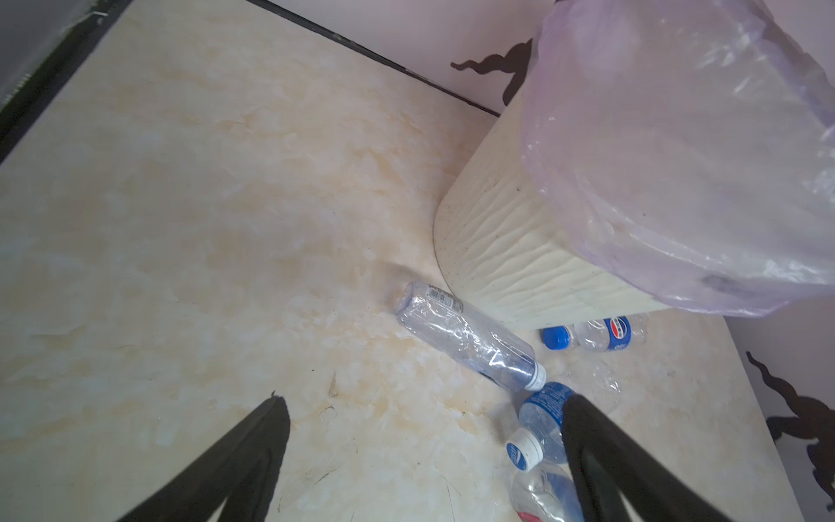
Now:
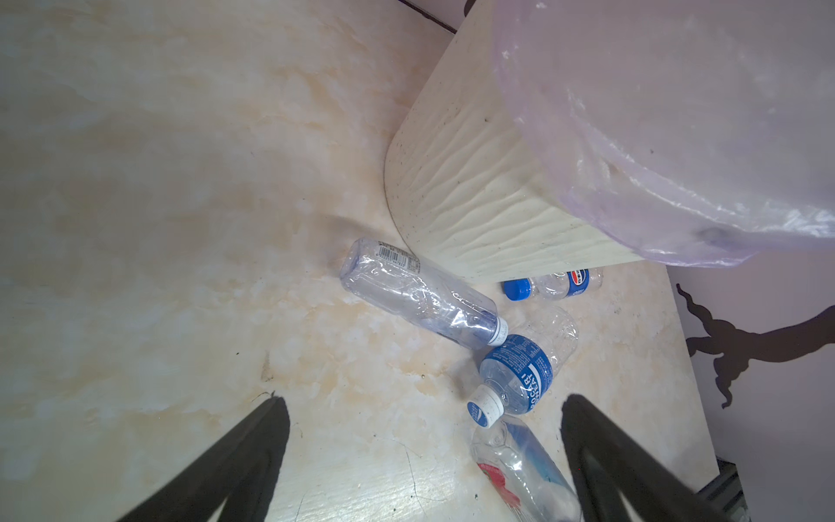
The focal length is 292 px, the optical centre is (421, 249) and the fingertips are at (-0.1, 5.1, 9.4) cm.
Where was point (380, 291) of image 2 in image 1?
[427, 328]
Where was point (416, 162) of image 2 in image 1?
[461, 221]
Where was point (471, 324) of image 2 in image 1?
[509, 365]
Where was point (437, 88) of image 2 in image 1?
[480, 164]
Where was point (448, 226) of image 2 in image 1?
[488, 273]
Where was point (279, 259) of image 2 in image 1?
[349, 295]
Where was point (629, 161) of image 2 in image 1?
[629, 222]
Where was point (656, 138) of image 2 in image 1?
[649, 205]
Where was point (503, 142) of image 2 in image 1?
[531, 206]
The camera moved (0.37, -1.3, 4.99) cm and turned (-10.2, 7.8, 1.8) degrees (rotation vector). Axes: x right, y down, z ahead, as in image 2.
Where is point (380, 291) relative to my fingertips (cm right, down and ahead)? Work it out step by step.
Match in image 1: (427, 328)
Lens distortion: small, but non-square pixels can throw off triangulation
Depth ≈ 24.9 cm
Right of the camera ≈ -3.6 cm
Down from the camera ≈ 3.4 cm
Offset = (right, down, depth) − fingertips = (-3.6, 3.4, 24.9) − (-0.1, 5.1, 9.4) = (-3.5, -1.7, 15.5) cm
Between the fingers? no
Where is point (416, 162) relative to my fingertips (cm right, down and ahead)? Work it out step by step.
Match in image 1: (461, 221)
Lens distortion: small
Without the rotation = (461, 221) rotated by (10.2, -7.8, -1.8) degrees = (420, 167)
Shift in y = 167 − 162 = 5 px, too small to triangulate
Depth ≈ 26.3 cm
Right of the camera ≈ -0.5 cm
Down from the camera ≈ -7.2 cm
Offset = (right, down, depth) − fingertips = (-0.5, -7.2, 26.3) − (-0.1, 5.1, 9.4) = (-0.4, -12.3, 16.9) cm
Between the fingers? no
